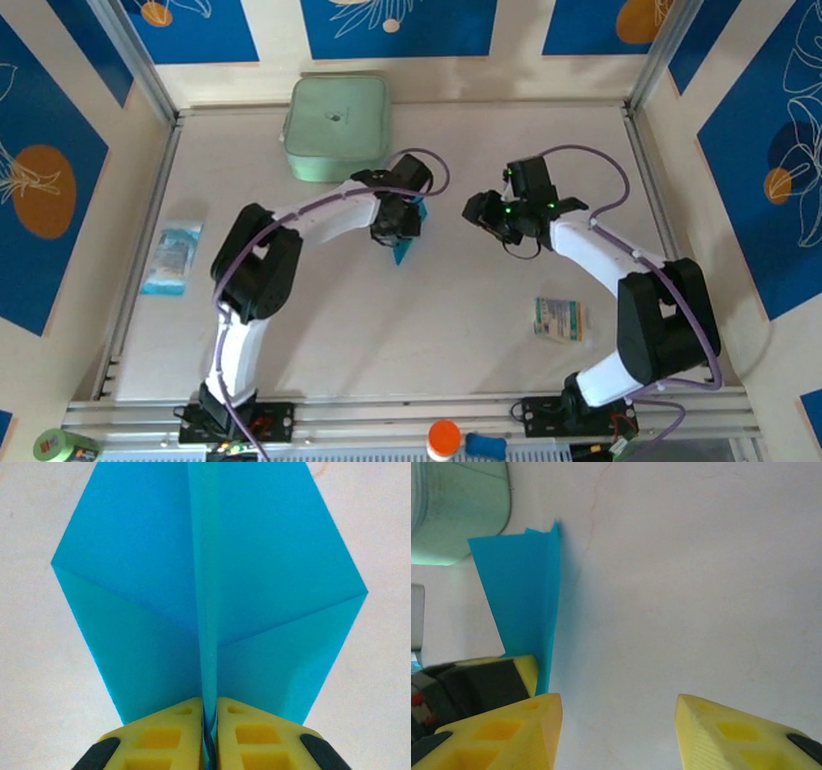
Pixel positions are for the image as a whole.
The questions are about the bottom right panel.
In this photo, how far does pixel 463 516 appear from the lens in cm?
25.5

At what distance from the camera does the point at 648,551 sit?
0.185m

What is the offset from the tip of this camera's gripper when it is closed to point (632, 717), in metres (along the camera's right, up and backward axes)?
(0.013, -0.050, -0.114)

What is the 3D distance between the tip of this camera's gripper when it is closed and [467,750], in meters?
0.051

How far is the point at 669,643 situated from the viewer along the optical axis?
0.596ft

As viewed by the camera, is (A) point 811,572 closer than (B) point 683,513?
Yes

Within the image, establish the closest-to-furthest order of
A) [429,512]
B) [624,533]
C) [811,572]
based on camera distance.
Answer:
[811,572], [624,533], [429,512]

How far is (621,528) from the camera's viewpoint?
0.197 meters

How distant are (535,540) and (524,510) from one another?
2.46 inches

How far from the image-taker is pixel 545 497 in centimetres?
24.7

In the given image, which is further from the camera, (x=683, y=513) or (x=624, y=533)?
(x=624, y=533)

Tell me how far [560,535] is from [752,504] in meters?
0.163

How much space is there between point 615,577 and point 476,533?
187mm

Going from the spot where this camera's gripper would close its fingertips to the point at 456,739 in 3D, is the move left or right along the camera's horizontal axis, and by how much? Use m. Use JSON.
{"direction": "left", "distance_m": 0.040}

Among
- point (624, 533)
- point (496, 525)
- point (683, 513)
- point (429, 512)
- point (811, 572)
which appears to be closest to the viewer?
point (811, 572)

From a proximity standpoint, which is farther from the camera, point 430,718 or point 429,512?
point 429,512

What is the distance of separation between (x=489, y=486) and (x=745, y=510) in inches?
9.68

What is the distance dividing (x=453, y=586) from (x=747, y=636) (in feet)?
1.376

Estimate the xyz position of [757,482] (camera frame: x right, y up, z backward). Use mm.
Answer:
(80, 75, -140)

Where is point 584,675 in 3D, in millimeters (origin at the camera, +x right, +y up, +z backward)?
(-29, -56, -236)

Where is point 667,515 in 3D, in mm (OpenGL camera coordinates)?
(36, 70, -174)

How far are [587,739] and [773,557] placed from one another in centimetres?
21.6

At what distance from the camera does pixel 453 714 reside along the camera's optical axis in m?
0.147

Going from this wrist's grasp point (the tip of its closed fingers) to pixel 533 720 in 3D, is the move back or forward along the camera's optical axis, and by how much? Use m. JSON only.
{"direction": "back", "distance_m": 0.024}

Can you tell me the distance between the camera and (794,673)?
0.453 ft

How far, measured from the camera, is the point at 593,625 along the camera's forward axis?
224 millimetres

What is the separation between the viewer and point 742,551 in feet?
0.484
